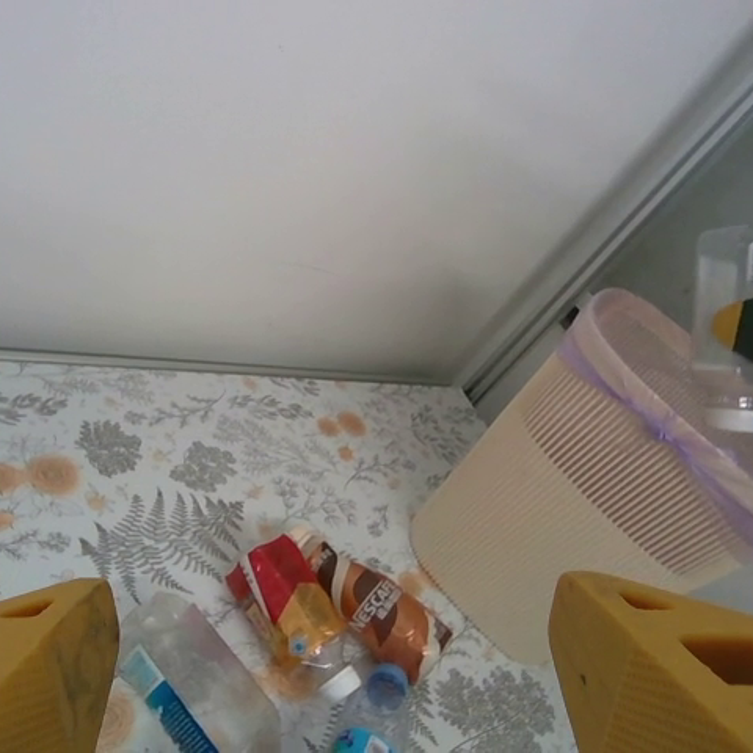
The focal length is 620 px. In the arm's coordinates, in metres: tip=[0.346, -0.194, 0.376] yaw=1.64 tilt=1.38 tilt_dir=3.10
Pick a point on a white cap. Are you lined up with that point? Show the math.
White cap: pixel (347, 681)
Where the gripper would land if lowered vertically: below the picture
Error right in the picture ≈ 0.191 m
Error up in the picture ≈ 0.170 m
Picture right, in the arm's axes = (cos(yaw), sin(yaw)) = (cos(1.64), sin(1.64)) = (-0.069, 0.998)
Picture up, in the arm's axes = (-sin(yaw), cos(yaw)) = (-0.998, -0.069)
Move = error right × picture right + error up × picture up = 0.191 × (-0.069, 0.998) + 0.170 × (-0.998, -0.069) = (-0.183, 0.179) m
Target = tip + move = (0.346, -0.194) + (-0.183, 0.179) = (0.163, -0.015) m
Distance to move = √((-0.183)² + 0.179²) = 0.256 m
Lined up (within 0.02 m)? 0.256 ≥ 0.02, so no
